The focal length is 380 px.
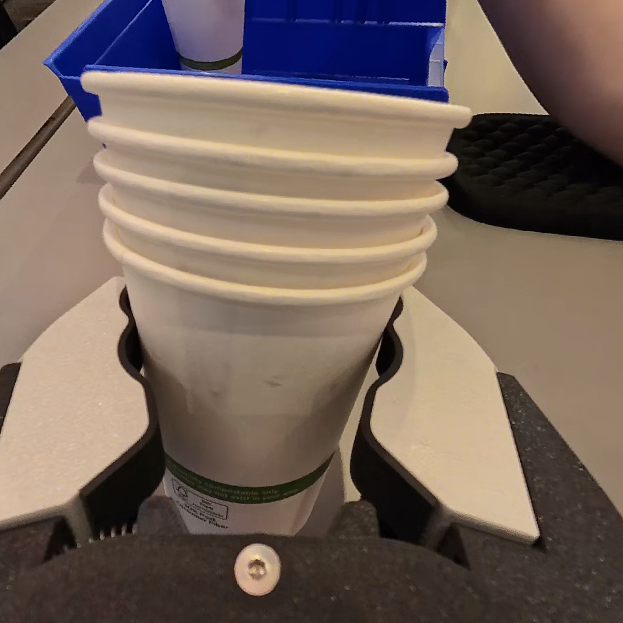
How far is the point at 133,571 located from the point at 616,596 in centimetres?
6.4

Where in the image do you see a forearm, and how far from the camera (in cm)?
(577, 7), 26.3 cm

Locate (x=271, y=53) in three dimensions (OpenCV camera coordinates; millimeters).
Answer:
(-47, -270, 387)

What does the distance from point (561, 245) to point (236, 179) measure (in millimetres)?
317

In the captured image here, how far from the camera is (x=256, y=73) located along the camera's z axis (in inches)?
15.84

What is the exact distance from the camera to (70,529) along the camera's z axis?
5.7cm

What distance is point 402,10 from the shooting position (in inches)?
14.17

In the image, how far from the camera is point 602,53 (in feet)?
0.893

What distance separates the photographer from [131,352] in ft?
0.305

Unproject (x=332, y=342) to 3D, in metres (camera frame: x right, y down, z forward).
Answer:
(0.003, 0.006, 0.086)

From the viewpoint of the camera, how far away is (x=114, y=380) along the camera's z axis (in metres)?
0.078

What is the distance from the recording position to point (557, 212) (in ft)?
1.003

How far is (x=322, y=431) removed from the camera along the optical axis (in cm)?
10.8

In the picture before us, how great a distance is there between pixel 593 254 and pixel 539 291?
0.188ft
